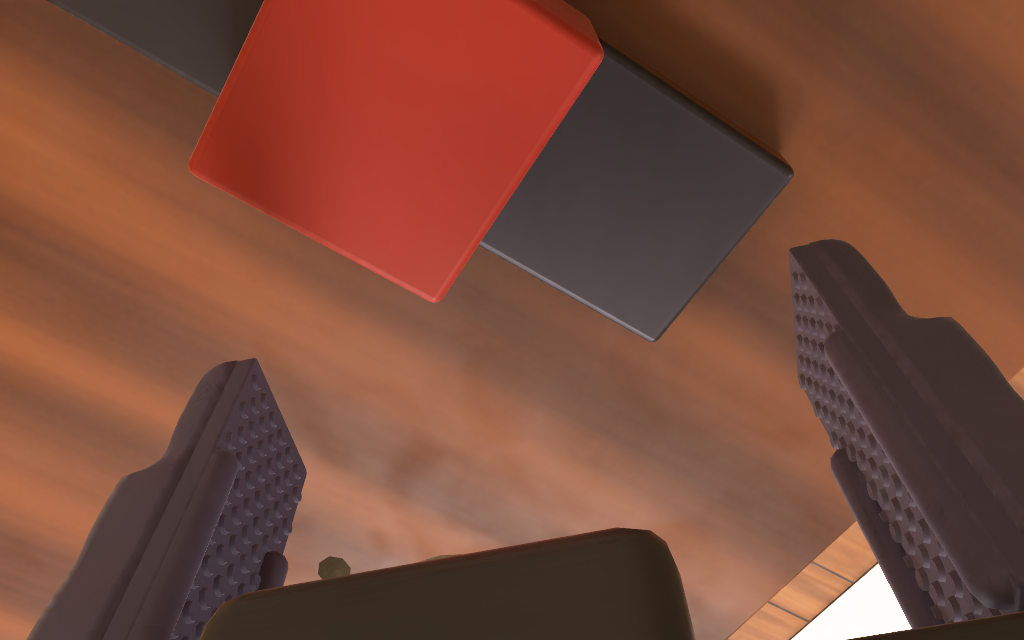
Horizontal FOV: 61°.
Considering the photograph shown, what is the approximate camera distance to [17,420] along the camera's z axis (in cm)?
22.2

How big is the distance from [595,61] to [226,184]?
65 mm

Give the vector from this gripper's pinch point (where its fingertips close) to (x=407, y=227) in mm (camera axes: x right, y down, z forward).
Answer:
(-22, -25, -7)

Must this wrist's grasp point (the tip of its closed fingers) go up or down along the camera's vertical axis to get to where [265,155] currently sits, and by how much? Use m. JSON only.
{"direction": "up", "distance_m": 0.036}

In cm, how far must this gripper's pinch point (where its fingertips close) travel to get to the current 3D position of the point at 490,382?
6.1

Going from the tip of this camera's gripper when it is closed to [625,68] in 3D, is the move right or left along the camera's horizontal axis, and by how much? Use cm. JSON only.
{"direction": "right", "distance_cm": 1.9}

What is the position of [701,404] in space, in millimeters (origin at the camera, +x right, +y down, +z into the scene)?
(49, 22, 222)

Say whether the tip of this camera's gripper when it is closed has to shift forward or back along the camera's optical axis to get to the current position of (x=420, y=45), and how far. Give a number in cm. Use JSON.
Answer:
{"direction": "back", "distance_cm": 2.2}

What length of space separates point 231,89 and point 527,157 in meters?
0.049

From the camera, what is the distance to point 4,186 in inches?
7.52

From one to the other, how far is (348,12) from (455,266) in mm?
46

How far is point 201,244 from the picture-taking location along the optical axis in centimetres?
19.8

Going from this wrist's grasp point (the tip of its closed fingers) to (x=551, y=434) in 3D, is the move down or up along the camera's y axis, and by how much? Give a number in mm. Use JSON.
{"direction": "down", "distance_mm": 21}

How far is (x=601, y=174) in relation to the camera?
7.03 inches

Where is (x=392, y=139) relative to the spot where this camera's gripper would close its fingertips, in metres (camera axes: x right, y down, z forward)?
(-0.023, -0.039, -0.014)

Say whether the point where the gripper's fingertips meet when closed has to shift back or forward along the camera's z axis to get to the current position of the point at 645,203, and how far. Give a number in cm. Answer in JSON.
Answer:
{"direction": "forward", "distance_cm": 2.4}

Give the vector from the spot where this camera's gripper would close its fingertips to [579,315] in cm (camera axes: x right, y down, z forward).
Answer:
(1.3, -1.0, 5.1)

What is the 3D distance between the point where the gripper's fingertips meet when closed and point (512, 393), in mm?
63

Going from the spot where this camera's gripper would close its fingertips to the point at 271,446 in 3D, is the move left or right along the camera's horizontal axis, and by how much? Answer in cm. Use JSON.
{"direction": "left", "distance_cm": 4.6}

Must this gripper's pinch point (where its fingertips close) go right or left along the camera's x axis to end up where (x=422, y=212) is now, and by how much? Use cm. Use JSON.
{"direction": "left", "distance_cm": 1.9}
